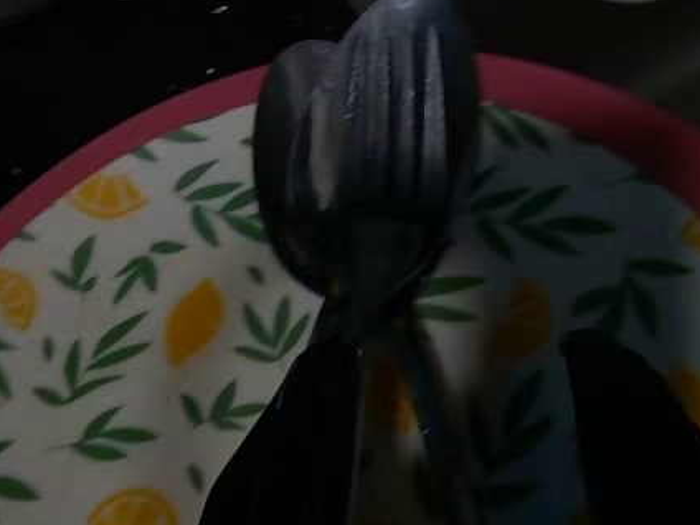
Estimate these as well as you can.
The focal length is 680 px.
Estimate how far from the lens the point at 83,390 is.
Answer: 0.155 meters
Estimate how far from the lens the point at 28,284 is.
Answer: 0.167 meters
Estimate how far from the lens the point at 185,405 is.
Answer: 0.149 meters
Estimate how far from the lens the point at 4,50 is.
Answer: 0.235 meters
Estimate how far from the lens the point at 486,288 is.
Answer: 0.146 meters
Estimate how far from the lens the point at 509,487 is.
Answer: 0.127 meters
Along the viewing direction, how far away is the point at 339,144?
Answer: 0.122 meters
